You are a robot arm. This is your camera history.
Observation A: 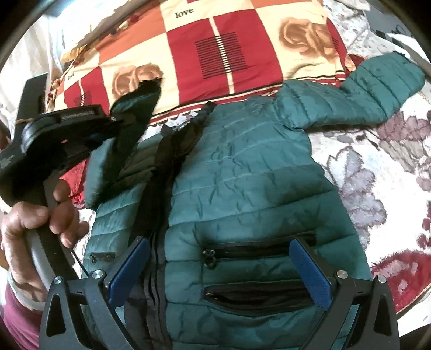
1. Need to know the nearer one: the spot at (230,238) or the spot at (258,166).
spot at (230,238)
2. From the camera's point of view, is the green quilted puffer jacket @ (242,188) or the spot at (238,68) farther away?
spot at (238,68)
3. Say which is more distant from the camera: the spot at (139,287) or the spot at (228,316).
spot at (139,287)
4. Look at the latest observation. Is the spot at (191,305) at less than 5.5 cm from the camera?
No
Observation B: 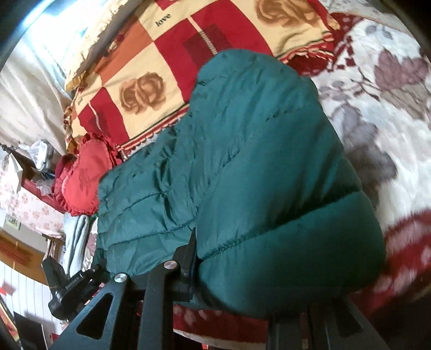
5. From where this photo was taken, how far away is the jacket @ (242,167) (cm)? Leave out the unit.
9.5
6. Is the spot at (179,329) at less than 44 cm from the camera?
Yes
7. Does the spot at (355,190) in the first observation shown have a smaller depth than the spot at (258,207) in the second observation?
No
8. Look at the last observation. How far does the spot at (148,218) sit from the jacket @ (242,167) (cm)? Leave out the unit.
11.0
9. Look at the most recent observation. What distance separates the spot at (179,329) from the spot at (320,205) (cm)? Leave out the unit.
27.9
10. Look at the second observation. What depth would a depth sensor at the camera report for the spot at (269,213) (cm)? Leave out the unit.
7.6
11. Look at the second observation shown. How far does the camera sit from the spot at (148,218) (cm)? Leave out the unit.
15.5
